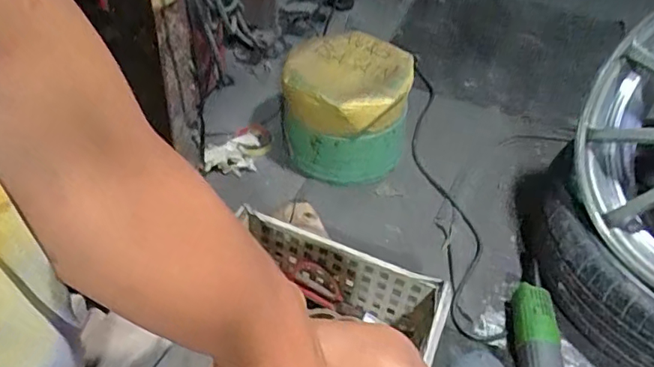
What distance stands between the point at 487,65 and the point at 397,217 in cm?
71.0

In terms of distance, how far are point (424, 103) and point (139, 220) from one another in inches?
47.68

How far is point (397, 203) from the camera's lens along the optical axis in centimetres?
103.6

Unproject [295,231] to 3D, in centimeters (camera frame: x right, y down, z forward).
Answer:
(-4.8, 7.4, 79.7)

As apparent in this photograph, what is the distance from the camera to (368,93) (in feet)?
3.30

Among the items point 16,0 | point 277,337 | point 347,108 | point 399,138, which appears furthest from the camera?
point 399,138

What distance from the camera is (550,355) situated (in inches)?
30.10

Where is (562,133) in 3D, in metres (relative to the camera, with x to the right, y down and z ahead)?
(0.558, -0.118, 1.244)

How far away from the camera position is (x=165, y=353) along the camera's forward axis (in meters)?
0.39

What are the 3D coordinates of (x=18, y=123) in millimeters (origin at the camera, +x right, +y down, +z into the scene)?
(-105, -21, 179)

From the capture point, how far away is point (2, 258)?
0.20 m

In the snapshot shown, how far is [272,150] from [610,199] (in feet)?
2.07

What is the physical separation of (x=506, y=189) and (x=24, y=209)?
3.096 ft

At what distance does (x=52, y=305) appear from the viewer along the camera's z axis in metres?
0.23

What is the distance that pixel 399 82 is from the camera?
96.7 centimetres

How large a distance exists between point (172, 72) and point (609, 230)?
0.66 m

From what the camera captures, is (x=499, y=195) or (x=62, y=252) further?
(x=499, y=195)

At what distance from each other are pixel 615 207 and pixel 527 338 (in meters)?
0.23

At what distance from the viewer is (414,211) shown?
101.6 cm

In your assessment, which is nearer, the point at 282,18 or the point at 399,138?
the point at 399,138

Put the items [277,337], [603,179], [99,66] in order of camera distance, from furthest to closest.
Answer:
1. [603,179]
2. [277,337]
3. [99,66]

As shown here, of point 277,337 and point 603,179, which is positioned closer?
point 277,337

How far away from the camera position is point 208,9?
96.5 cm
